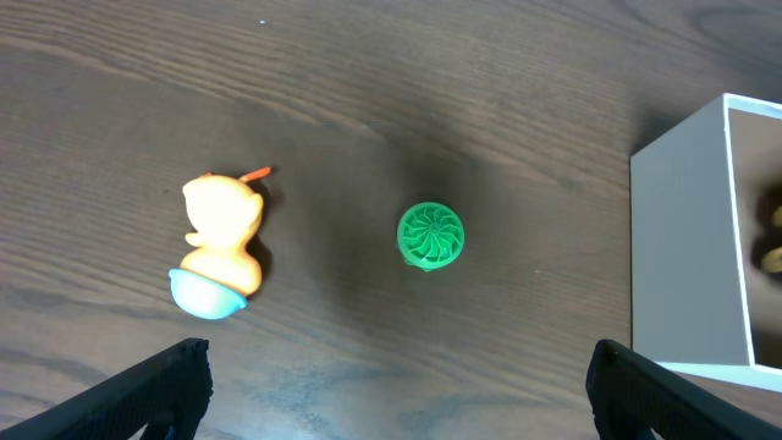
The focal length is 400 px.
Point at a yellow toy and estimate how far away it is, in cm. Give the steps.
Pixel: (215, 279)
Endpoints: (212, 318), (224, 176)
Apparent span = √((224 - 212)² + (318 - 176)²) = 143 px
Actual span ≈ 10.0 cm
Depth = focal length · actual span / apparent span = 400 · 10.0 / 143 = 28.0 cm
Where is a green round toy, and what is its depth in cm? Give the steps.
Pixel: (430, 231)
Endpoints: (415, 205), (445, 265)
Apparent span = √((445 - 415)² + (265 - 205)²) = 67 px
Actual span ≈ 5.1 cm
Depth = focal length · actual span / apparent span = 400 · 5.1 / 67 = 30.4 cm
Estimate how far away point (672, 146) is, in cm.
31.8
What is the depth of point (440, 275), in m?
0.320
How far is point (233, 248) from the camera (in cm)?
27.7
